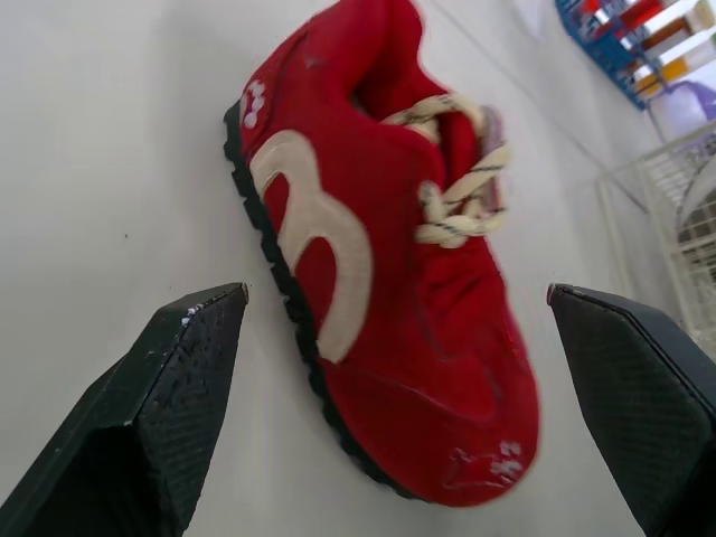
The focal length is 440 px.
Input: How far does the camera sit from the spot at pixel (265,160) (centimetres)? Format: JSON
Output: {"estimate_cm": 13.6}
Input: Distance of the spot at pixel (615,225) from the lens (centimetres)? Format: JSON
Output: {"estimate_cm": 37.5}
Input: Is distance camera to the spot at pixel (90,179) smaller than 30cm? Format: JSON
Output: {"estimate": true}
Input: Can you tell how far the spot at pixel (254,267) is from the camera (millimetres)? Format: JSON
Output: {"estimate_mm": 137}
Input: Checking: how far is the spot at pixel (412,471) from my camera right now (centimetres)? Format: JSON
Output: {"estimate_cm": 12.9}
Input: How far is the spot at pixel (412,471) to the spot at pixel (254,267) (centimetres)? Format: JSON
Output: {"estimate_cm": 7.7}
